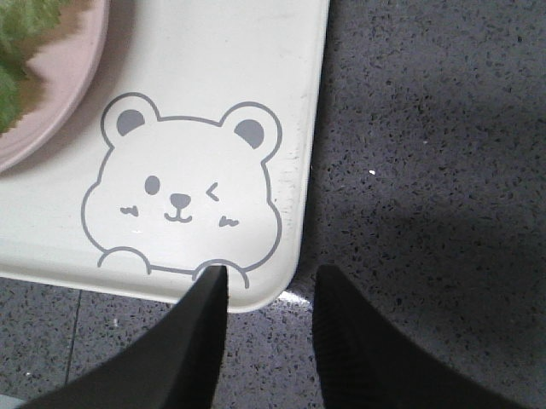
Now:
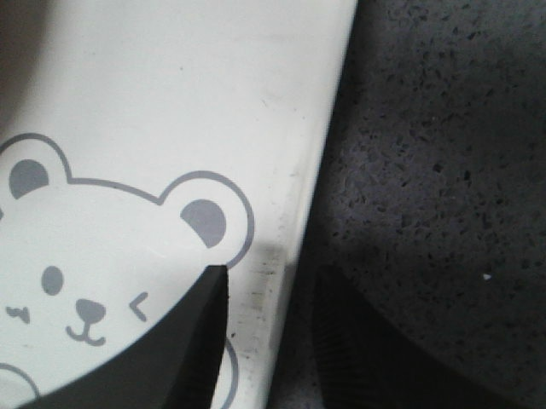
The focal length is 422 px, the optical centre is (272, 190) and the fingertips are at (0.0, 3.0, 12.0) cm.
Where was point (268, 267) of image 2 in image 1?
[293, 155]
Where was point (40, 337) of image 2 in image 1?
[146, 224]
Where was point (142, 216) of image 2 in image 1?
[209, 135]
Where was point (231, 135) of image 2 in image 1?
[261, 78]
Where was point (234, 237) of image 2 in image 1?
[269, 140]
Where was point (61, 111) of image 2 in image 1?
[149, 76]
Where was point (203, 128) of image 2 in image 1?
[243, 75]
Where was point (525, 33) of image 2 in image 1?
out of view
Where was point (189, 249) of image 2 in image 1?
[242, 151]
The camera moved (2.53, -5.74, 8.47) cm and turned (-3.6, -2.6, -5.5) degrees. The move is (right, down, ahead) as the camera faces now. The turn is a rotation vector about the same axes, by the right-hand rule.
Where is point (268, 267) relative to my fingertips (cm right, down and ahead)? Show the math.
Same point in image 1: (293, 155)
Lens distortion: small
With the camera's turn undone = (293, 155) rotated by (3.6, 2.6, 5.5) degrees = (317, 131)
Shift in y = 131 − 267 = -136 px
Pixels from centre = 131 − 190 = -59 px
Depth = (focal length × move down − pixels from centre × move ahead) / shift = (422 × (-5.74) − (-59) × 8.47) / (-136) = (-2422.28 − (-499.73)) / (-136) = -1922.55 / (-136) = 14.1 cm
Right of the camera = (x − centre x) × depth / focal length = (268 − 272) × 14.1 / 422 = -0.1 cm
Down from the camera = (y − centre y) × depth / focal length = (267 − 190) × 14.1 / 422 = 2.6 cm
From the fingertips = (right, down, depth) − fingertips = (-0.1, 2.6, 14.1) − (0.0, 3.0, 12.0) = (-0.1, -0.4, 2.1) cm
If I closed now, would that point be between the fingertips? no
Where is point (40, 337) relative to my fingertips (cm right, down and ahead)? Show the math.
Same point in image 1: (146, 224)
Lens distortion: small
With the camera's turn undone = (146, 224) rotated by (3.6, 2.6, 5.5) degrees = (165, 186)
Shift in y = 186 − 337 = -151 px
Pixels from centre = 186 − 190 = -4 px
Depth = (focal length × move down − pixels from centre × move ahead) / shift = (422 × (-5.74) − (-4) × 8.47) / (-151) = (-2422.28 − (-33.88)) / (-151) = -2388.4 / (-151) = 15.8 cm
Right of the camera = (x − centre x) × depth / focal length = (40 − 272) × 15.8 / 422 = -8.7 cm
Down from the camera = (y − centre y) × depth / focal length = (337 − 190) × 15.8 / 422 = 5.5 cm
From the fingertips = (right, down, depth) − fingertips = (-8.7, 5.5, 15.8) − (0.0, 3.0, 12.0) = (-8.7, 2.5, 3.8) cm
If I closed now, would that point be between the fingertips? no
